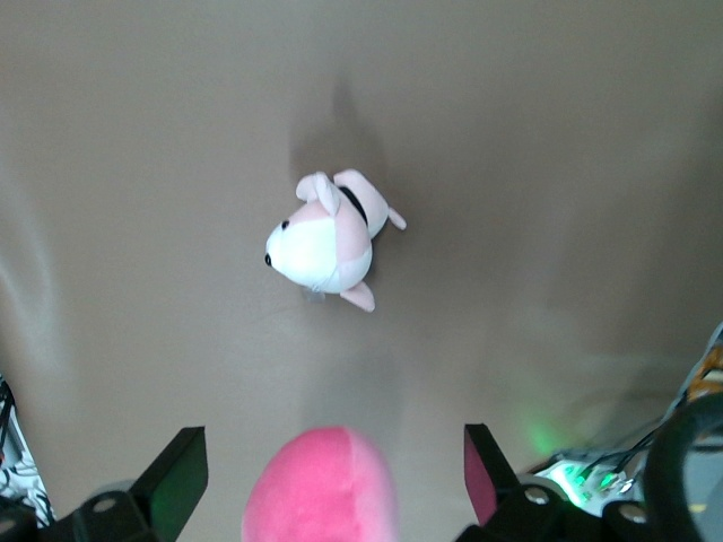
(1) How far away does the spot at pixel (388, 282) sit from the point where this was shot? Measure in inches. No need to be exact. Reply in plain English.
Solution: 25 inches, roughly.
(2) Guess how far the spot at pixel (259, 111) is from the lens. Measure in inches. No need to be exact. Reply in plain English.
Solution: The camera is 21 inches from the spot at pixel (259, 111).
(3) need distance the spot at pixel (130, 256) to the spot at pixel (660, 171)
Measure in inches. No need to be exact. Reply in plain English.
Solution: About 29 inches.
(4) The spot at pixel (660, 171) is how far from the camera? Measure in inches. No need to be exact. Reply in plain English.
Solution: Somewhere near 24 inches.
(5) how far the spot at pixel (145, 208) from the spot at pixel (259, 111)
Measure in inches. No need to be exact. Reply in plain English.
Solution: The distance is about 8 inches.
(6) More than 40 inches between the camera and the spot at pixel (145, 208)? True or false?
Solution: False
(7) What depth does the camera see the spot at pixel (429, 309) at? Measure in inches. No need to be exact. Reply in plain English.
Solution: Looks like 27 inches.
(8) Estimate how far from the lens the spot at pixel (130, 256) is. Measure in inches. No need to be exact. Reply in plain English.
Solution: The depth is 23 inches.
